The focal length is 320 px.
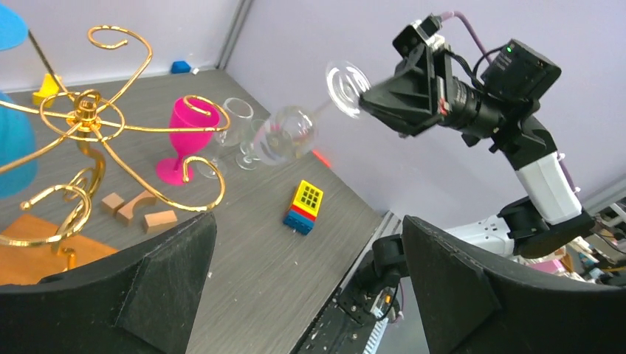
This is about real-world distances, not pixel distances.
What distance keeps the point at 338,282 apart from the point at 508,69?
1.689ft

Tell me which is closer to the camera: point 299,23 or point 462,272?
point 462,272

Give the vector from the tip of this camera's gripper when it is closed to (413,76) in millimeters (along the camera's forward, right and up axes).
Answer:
(221, 121, 137)

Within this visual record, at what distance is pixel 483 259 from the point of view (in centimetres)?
8.7

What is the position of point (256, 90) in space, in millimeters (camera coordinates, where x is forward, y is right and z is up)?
(1039, -184, 285)

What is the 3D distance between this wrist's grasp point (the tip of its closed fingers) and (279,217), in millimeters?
597

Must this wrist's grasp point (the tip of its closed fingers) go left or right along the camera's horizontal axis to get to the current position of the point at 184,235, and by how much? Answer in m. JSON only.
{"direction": "left", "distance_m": 0.042}

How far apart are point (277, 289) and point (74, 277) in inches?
22.41

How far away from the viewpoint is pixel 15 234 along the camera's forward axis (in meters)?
0.43

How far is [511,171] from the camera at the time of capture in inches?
30.34

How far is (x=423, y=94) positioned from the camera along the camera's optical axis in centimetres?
35.9

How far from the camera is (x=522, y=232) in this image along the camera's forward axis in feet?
1.82

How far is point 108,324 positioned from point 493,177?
878mm

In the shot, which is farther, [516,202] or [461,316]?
[516,202]

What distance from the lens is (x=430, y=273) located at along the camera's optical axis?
112 millimetres

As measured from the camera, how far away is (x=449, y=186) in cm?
85.7

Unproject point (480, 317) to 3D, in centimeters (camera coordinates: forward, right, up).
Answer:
(7.9, 4.2, -3.5)

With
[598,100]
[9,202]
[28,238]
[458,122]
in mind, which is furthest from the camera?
[598,100]

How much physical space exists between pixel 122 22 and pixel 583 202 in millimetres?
1112

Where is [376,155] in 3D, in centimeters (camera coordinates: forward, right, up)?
(92.5, 18.3, 6.5)

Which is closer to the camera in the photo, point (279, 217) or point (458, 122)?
point (458, 122)

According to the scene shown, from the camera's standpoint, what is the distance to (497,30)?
0.68m

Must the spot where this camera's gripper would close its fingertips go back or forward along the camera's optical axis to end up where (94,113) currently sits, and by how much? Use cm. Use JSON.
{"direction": "forward", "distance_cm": 10.3}

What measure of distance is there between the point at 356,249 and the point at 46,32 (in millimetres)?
787

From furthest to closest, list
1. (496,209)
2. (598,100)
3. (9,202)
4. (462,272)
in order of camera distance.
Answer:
(496,209)
(598,100)
(9,202)
(462,272)

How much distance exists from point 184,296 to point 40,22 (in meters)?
0.72

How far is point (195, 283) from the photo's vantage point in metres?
0.12
